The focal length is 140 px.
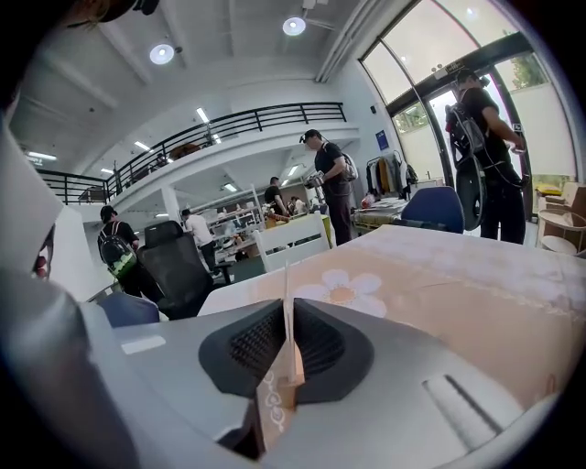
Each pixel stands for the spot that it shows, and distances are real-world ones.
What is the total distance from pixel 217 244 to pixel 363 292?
154.60 inches

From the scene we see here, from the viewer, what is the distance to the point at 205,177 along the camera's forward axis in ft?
12.459

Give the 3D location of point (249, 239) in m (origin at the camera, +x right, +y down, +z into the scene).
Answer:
(-1.182, 0.202, 3.687)

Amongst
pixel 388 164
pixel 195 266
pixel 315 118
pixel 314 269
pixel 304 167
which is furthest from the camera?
pixel 304 167

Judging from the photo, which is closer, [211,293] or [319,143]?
[211,293]

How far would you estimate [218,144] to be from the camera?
2.632 metres

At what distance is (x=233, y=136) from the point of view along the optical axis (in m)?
3.021

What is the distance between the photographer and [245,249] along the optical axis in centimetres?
376.2

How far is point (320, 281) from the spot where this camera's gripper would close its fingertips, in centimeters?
23.1

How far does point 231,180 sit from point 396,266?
225.13 inches

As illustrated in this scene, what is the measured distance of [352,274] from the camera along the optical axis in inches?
11.90

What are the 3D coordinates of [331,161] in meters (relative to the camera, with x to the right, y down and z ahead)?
(0.457, -0.821, 1.479)

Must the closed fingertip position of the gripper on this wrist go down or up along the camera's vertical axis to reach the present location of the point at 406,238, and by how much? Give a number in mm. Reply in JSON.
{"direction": "up", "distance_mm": 33}

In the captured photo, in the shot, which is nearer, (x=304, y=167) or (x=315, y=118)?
(x=315, y=118)

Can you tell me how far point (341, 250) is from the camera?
438 mm

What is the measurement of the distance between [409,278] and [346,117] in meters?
5.061

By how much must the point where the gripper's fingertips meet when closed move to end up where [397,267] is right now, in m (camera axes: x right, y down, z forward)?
(0.242, 0.025, 0.155)

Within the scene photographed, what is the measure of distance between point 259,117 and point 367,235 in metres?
4.080

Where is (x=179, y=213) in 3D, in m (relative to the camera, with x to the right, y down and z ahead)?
(-2.821, -0.457, 2.889)

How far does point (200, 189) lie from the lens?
4.657 meters

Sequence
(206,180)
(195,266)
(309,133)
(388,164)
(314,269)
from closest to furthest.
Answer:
(314,269) → (195,266) → (309,133) → (388,164) → (206,180)

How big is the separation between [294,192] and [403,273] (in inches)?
273.92

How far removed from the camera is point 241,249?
3725 mm

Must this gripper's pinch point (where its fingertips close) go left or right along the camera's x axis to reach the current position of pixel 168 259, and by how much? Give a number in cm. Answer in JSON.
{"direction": "left", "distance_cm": 101.2}

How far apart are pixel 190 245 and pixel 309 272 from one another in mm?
1229

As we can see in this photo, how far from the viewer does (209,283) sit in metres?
1.140
